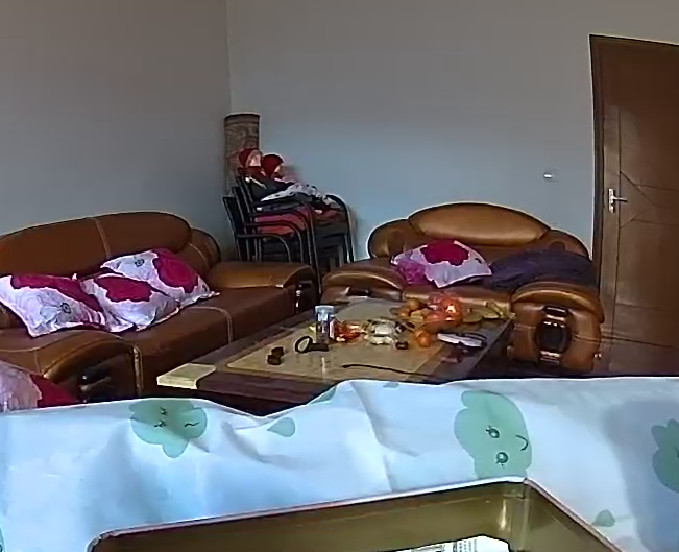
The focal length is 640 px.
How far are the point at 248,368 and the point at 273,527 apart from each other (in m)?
1.511

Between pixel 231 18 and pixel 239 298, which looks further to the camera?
pixel 231 18

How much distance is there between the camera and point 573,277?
3.484 m

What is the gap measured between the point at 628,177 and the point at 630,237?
406 mm

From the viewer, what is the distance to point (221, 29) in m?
4.667

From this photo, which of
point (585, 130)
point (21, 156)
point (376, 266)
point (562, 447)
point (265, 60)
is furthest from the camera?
point (265, 60)

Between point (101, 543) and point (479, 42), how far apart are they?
14.802 ft

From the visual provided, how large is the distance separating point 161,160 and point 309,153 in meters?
1.121

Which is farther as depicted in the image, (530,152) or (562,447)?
(530,152)

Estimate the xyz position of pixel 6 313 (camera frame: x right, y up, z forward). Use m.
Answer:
(-1.275, -0.084, 2.259)

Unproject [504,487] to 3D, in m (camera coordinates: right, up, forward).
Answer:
(0.079, -0.095, 0.282)

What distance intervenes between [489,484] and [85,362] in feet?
6.509

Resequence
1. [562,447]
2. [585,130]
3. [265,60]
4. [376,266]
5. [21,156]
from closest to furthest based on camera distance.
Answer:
[562,447]
[21,156]
[376,266]
[585,130]
[265,60]

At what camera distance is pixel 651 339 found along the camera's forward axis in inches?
161.34

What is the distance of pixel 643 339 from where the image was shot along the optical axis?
162.18 inches

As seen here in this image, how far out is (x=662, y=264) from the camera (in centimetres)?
403.5

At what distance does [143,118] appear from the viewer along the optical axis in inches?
150.74

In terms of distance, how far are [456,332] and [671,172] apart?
2.763 m

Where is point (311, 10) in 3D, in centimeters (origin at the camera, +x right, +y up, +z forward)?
(-15.3, 201.8, 453.2)

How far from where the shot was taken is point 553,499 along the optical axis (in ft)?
0.844

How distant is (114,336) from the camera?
7.369ft

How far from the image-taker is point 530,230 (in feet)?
12.745

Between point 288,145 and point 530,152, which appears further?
point 288,145
